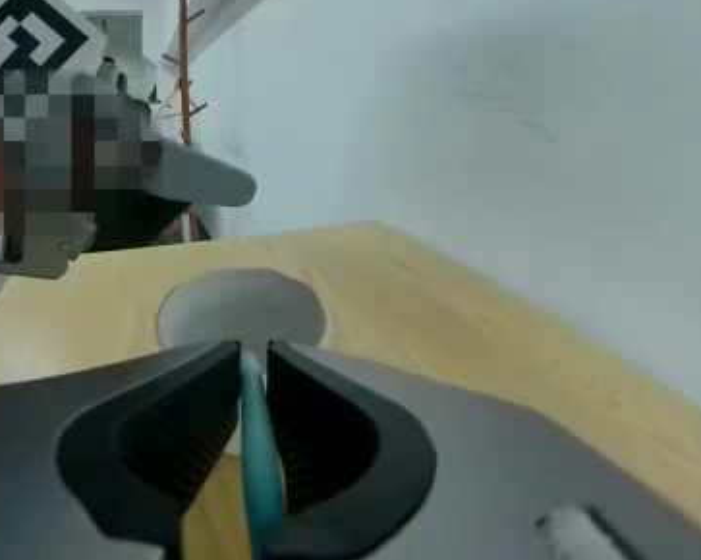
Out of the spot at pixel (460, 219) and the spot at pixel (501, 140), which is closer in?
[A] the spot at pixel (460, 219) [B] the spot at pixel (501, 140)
B
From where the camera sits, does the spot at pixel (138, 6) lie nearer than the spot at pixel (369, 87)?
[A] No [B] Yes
A
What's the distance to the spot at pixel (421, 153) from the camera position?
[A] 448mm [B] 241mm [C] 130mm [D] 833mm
A
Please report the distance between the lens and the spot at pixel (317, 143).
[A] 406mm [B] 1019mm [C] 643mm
C
